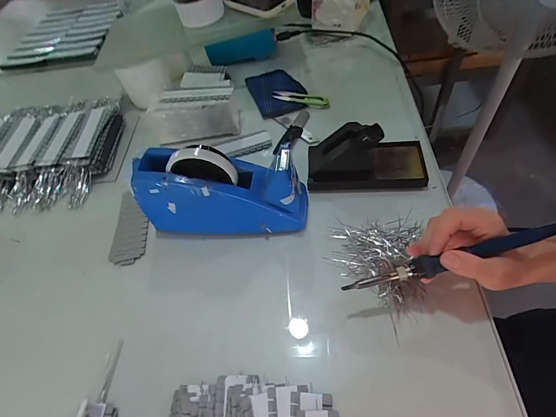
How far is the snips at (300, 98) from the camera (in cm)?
57.5
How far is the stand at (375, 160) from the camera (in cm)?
44.2
